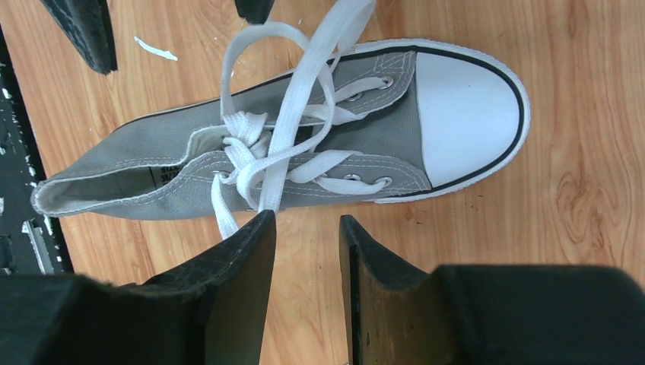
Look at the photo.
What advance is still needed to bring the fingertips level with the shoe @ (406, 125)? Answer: ~43 mm.
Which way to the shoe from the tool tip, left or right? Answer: Right.
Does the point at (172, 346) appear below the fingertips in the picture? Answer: Yes.
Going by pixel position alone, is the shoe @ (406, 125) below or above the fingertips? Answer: Above.
